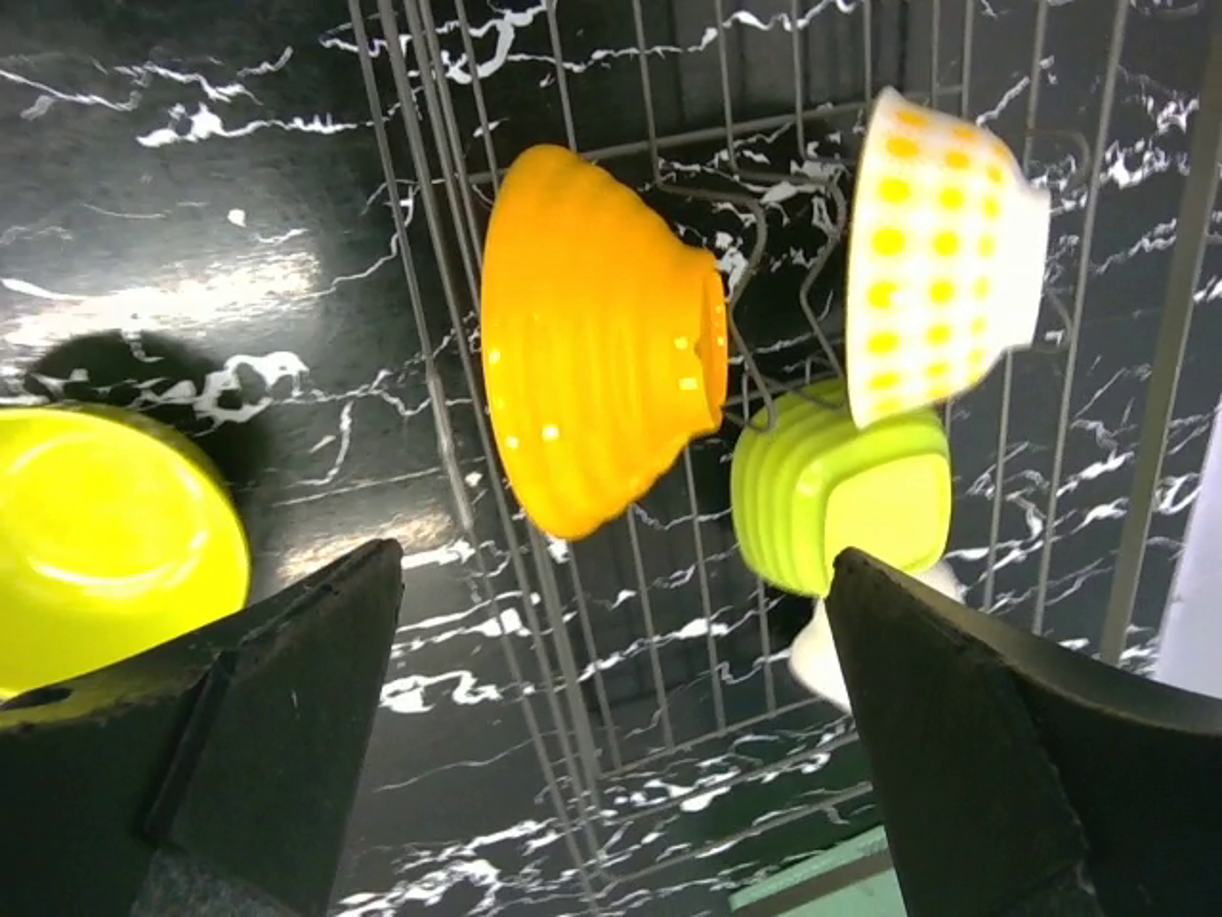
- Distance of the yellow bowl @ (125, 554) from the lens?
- 11.5 inches
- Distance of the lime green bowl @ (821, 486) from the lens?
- 12.0 inches
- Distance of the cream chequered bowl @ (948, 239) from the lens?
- 9.0 inches
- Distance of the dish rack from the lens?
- 15.7 inches
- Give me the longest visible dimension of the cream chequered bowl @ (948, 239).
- 3.6 inches
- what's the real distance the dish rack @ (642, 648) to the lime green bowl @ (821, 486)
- 5.8 inches
